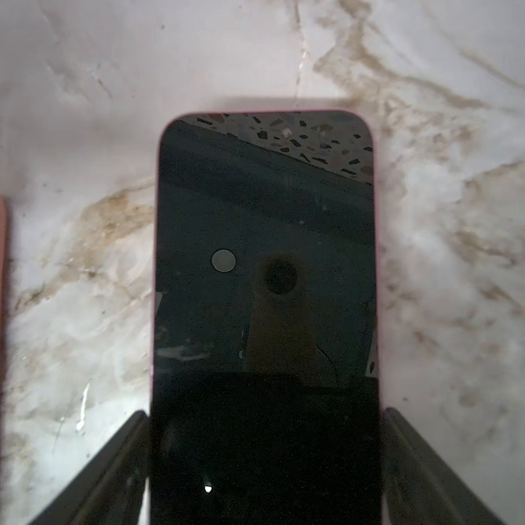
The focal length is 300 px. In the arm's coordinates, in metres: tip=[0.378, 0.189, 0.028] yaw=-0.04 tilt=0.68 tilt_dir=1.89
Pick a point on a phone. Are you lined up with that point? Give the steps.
Phone: pixel (267, 451)
Where the gripper would land if lowered straight down: (263, 426)
Offset right in the image: about 0.002 m
Offset up in the image: about -0.005 m
Image right, in the arm's axes = (cos(yaw), sin(yaw)) = (cos(-0.04), sin(-0.04)) = (0.999, -0.040)
Image up, in the arm's axes = (-sin(yaw), cos(yaw)) = (0.040, 0.999)
Move = offset right * image right + offset up * image up = 0.002 * (0.999, -0.040) + (-0.005) * (0.040, 0.999) = (0.002, -0.005) m
Target = tip + move = (0.378, 0.189) + (0.002, -0.005) = (0.380, 0.184) m
Distance to move = sqrt(0.002^2 + (-0.005)^2) = 0.005 m
Lined up (within 0.02 m)? 0.005 < 0.02, so yes
